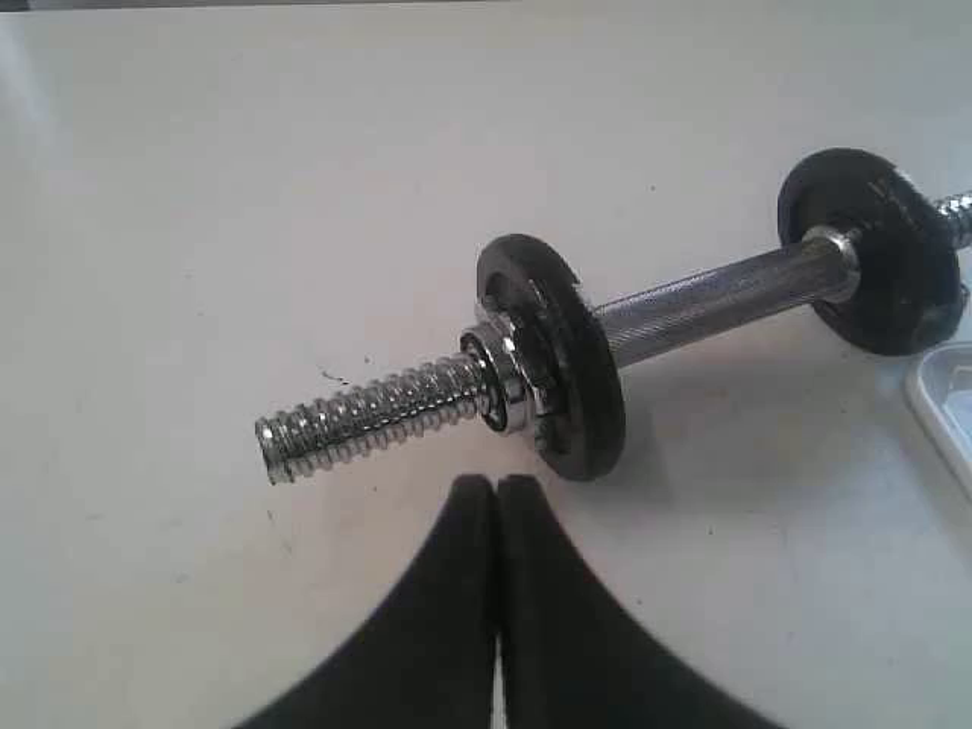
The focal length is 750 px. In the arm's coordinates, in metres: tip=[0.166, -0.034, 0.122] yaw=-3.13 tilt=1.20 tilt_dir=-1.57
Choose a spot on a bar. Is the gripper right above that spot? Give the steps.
Bar: pixel (700, 298)
Going straight down, the gripper lands: below the picture
Gap right in the picture ≈ 0.074 m
Gap up in the picture ≈ 0.127 m
Picture right, in the arm's axes = (cos(yaw), sin(yaw)) = (cos(-3.13), sin(-3.13)) = (-1.000, -0.012)
Picture up, in the arm's axes = (-sin(yaw), cos(yaw)) = (0.012, -1.000)
Move = gap right × picture right + gap up × picture up = 0.074 × (-1.000, -0.012) + 0.127 × (0.012, -1.000) = (-0.072, -0.128) m
Goal = tip + move = (0.166, -0.034) + (-0.072, -0.128) = (0.094, -0.162) m
Length of the move = √((-0.072)² + (-0.128)²) = 0.147 m
Lined up (within 0.02 m)? 0.147 ≥ 0.02, so no
